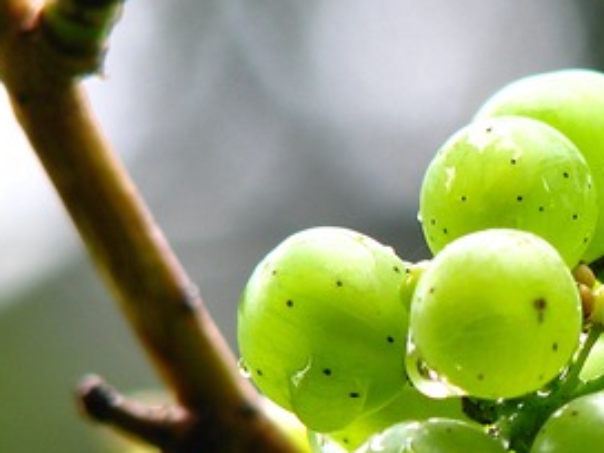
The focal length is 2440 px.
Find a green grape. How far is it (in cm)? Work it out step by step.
Location: (325, 325)
Edges: (320, 431), (331, 227)
Size in pixels = √((331 − 320)² + (431 − 227)²) = 204 px
Physical size ≈ 1.6 cm
Distance = focal length × physical size ÷ size in pixels = 2440 × 1.6 ÷ 204 = 19.1 cm
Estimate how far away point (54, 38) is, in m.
0.22
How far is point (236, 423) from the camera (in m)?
0.23
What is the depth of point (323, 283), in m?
0.19
